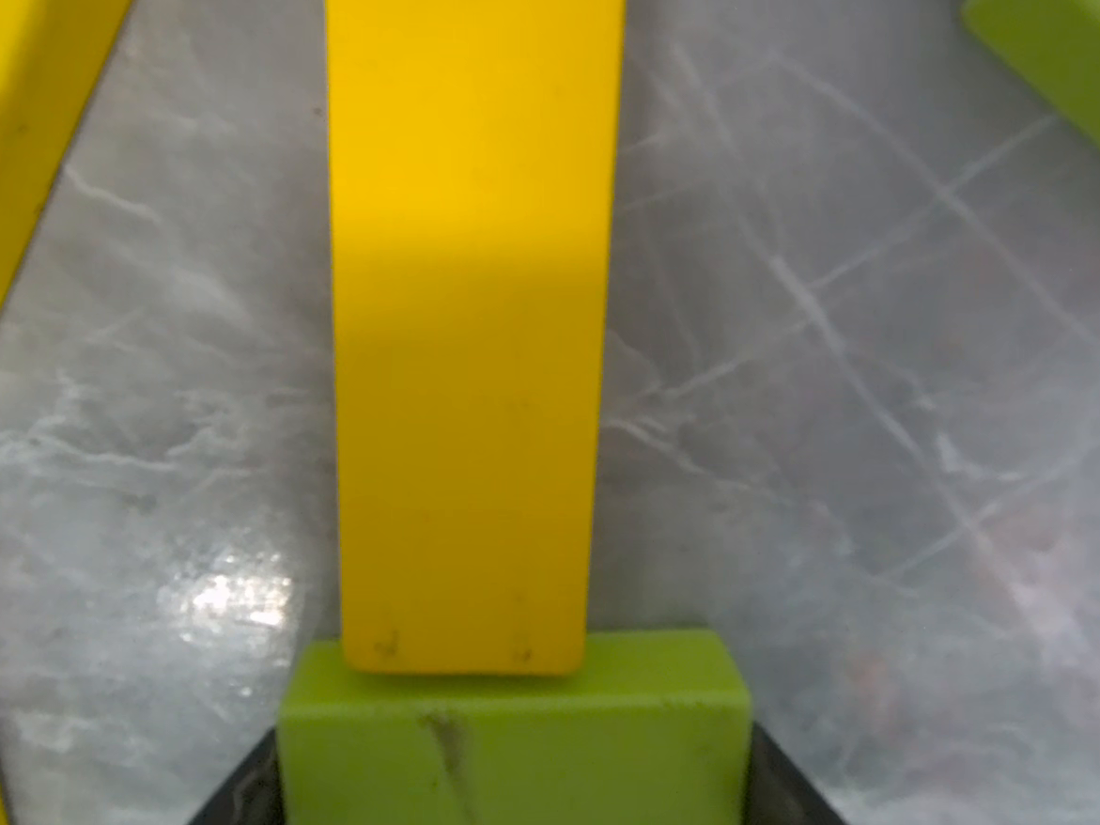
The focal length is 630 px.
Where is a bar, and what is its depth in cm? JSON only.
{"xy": [470, 238], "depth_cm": 6.2}
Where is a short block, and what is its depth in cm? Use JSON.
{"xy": [514, 786], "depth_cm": 7.6}
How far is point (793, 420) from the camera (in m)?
0.084
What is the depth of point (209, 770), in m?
0.092
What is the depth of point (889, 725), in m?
0.096
